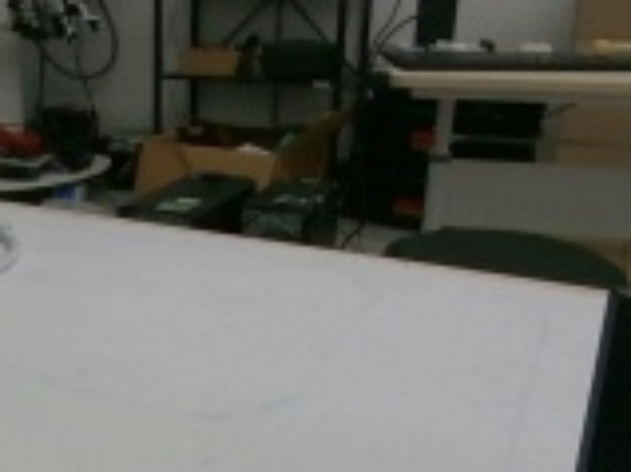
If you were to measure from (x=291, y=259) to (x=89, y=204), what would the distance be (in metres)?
2.79

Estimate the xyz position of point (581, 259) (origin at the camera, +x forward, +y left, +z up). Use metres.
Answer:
(1.304, -0.356, -0.036)

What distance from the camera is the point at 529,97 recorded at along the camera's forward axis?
4.777 feet

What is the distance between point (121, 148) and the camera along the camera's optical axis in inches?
132.88

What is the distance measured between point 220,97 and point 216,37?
23.5 cm

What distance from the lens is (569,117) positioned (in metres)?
2.68

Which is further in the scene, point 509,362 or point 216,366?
point 509,362

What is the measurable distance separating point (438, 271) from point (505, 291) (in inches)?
1.52

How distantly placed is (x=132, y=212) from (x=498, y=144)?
1.37 metres

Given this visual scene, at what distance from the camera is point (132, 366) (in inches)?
12.53

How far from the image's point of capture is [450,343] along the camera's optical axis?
36.7 cm

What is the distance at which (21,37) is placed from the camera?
10.880 ft

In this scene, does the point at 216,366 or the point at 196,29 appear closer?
the point at 216,366

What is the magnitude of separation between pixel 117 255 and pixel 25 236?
0.211ft

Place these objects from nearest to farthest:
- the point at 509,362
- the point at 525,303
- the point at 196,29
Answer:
1. the point at 509,362
2. the point at 525,303
3. the point at 196,29

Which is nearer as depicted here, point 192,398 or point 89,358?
point 192,398

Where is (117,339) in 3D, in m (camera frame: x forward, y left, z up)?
(0.342, 0.080, -0.042)

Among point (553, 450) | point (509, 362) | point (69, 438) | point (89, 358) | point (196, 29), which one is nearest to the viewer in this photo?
point (69, 438)

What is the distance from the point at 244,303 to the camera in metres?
0.39

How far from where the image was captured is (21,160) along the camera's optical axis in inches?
118.39

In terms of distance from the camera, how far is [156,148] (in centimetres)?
285.1

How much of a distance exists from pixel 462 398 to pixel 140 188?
2692 millimetres

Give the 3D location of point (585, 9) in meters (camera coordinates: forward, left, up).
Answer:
(2.480, -0.671, 0.579)
